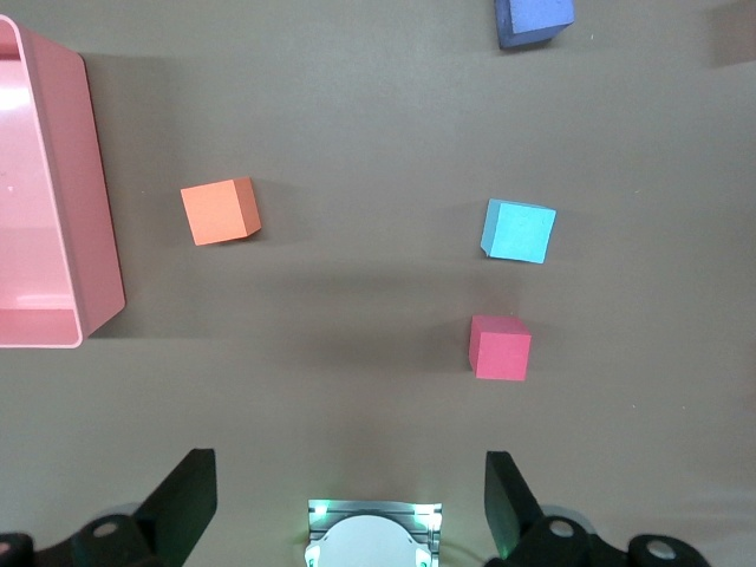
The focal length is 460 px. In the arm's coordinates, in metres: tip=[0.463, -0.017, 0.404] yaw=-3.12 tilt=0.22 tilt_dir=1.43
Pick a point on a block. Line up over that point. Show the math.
Block: pixel (221, 209)
Where the gripper would land: (384, 237)
Error right in the image ≈ -0.173 m
Error up in the image ≈ 0.045 m
Image right, in the arm's axes = (cos(yaw), sin(yaw)) = (cos(-3.12), sin(-3.12)) = (-1.000, -0.022)
Image up, in the arm's axes = (-sin(yaw), cos(yaw)) = (0.022, -1.000)
Move = error right × image right + error up × image up = -0.173 × (-1.000, -0.022) + 0.045 × (0.022, -1.000) = (0.174, -0.041) m
Target = tip + move = (0.463, -0.017) + (0.174, -0.041) = (0.637, -0.058) m
Length of the move = √(0.174² + (-0.041)²) = 0.179 m
Lined up to begin with (within 0.02 m)? 0.179 ≥ 0.02, so no
